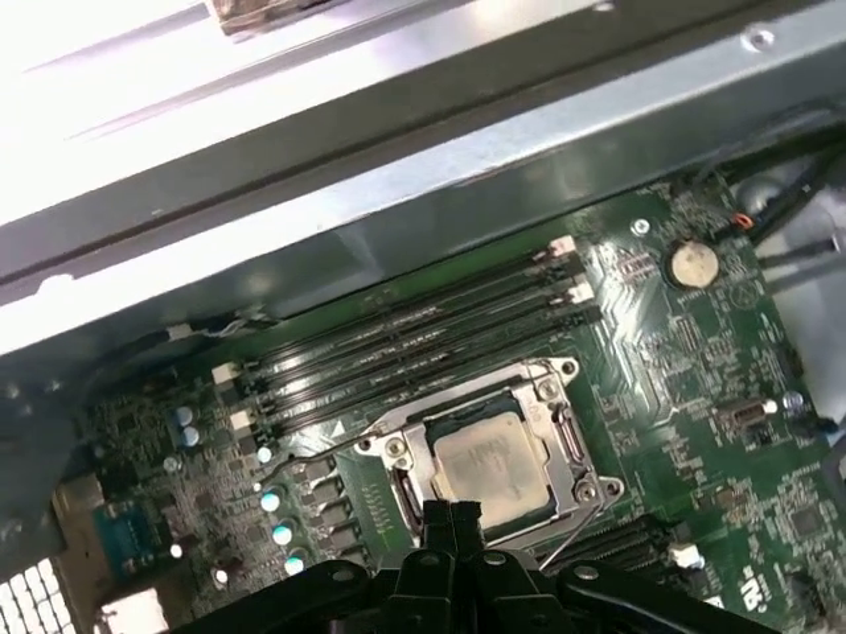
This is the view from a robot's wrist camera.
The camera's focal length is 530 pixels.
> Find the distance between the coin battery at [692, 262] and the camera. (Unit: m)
I'd estimate 0.223 meters.
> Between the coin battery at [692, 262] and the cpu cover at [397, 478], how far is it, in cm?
Somewhere around 15.6 centimeters.
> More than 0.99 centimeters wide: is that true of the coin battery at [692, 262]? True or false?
True.
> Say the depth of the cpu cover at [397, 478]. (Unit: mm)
It's about 224 millimeters away.
